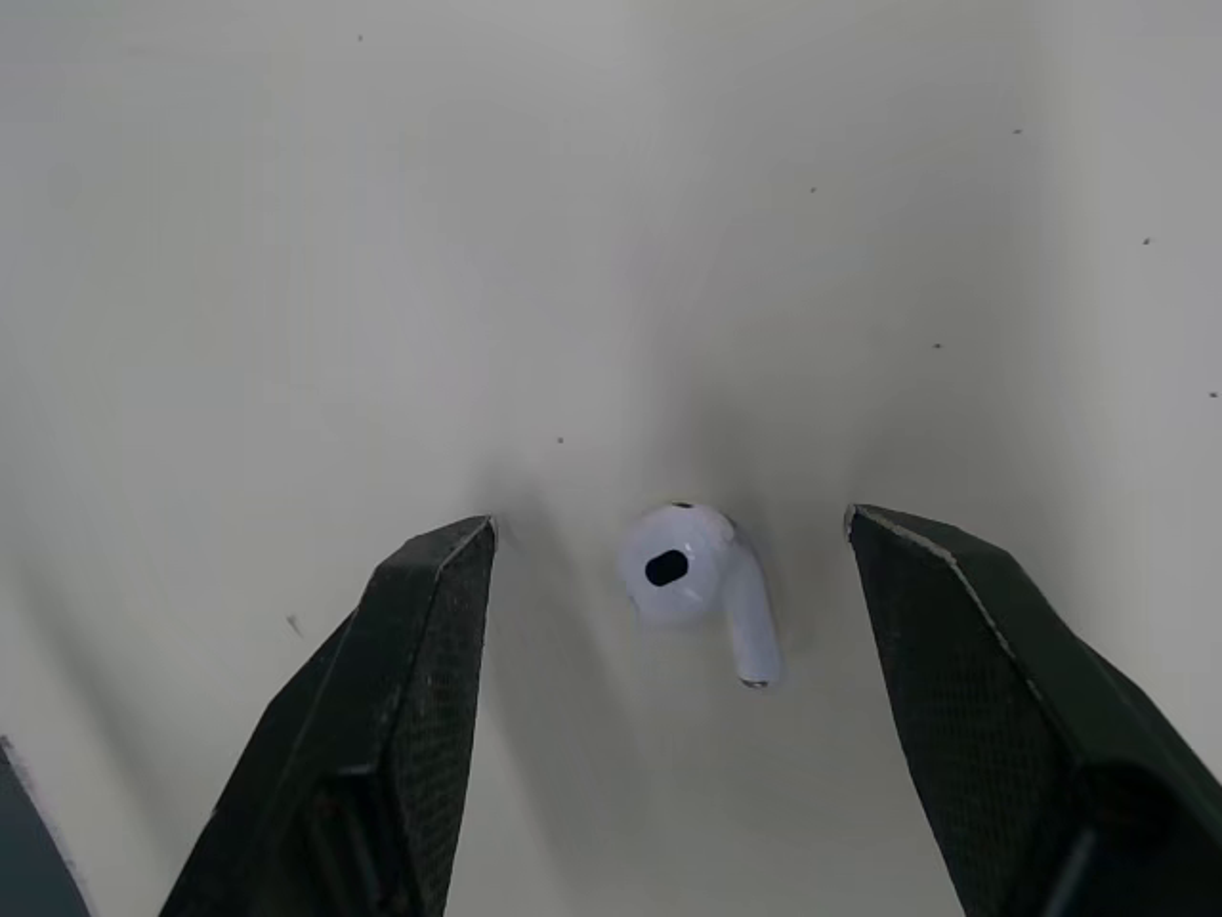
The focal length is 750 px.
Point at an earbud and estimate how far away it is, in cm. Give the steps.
Location: (690, 564)
Edge pixels: (663, 624), (760, 571)
Apparent size = sqrt((760 - 663)^2 + (624 - 571)^2) = 111 px
Real size ≈ 1.6 cm
Distance = focal length * real size / apparent size = 750 * 1.6 / 111 = 10.8 cm
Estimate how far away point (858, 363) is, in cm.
10.2
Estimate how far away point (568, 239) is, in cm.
10.0
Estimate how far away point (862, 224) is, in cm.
9.8
